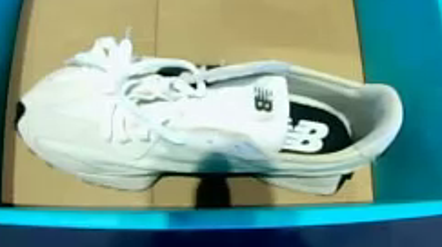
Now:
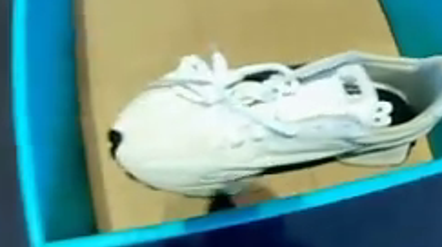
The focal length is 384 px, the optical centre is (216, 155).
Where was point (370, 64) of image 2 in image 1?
[304, 79]
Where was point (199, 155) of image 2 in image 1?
[89, 143]
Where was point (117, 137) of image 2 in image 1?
[21, 109]
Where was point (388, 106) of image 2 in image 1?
[324, 129]
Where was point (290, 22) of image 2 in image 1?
[245, 18]
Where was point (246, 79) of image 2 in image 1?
[158, 72]
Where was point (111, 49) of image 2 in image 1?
[54, 18]
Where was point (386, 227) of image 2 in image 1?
out of view
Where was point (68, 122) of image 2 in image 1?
out of view
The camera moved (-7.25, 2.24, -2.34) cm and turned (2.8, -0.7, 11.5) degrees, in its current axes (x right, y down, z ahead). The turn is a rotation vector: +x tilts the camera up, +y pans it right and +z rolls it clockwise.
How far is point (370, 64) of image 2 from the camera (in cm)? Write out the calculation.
Match in image 1: (304, 79)
Lens distortion: too large to triangulate
Estimated depth ≈ 29.6 cm
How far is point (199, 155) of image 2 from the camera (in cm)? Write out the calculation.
Match in image 1: (89, 143)
Lens distortion: too large to triangulate
Estimated depth ≈ 28.5 cm
